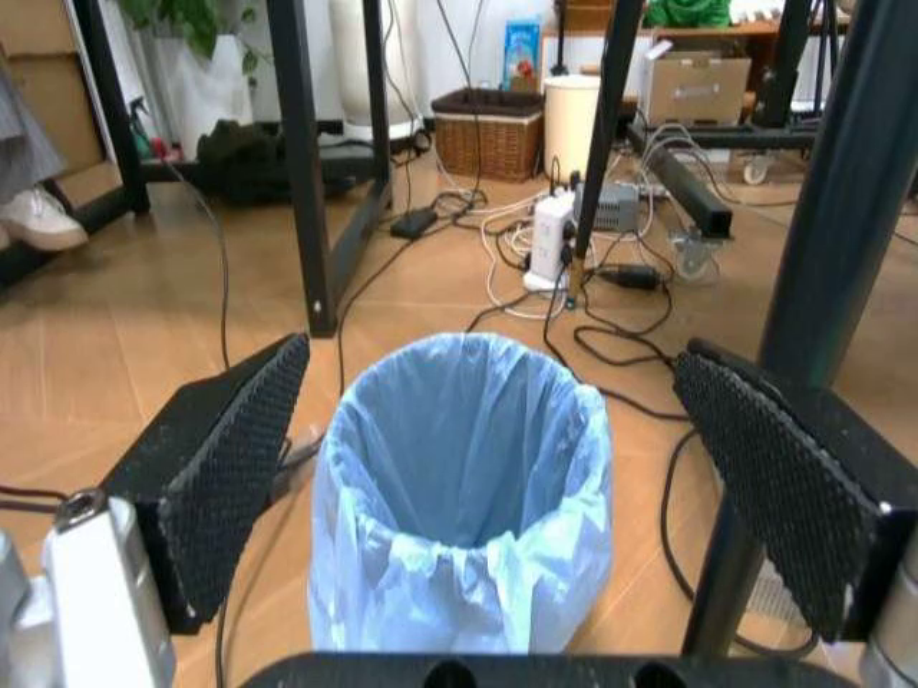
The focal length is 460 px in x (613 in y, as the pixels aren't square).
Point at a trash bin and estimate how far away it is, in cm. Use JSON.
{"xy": [464, 502], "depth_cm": 52.8}
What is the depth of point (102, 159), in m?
2.219
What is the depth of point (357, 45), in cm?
199.3
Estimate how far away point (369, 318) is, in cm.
105.0
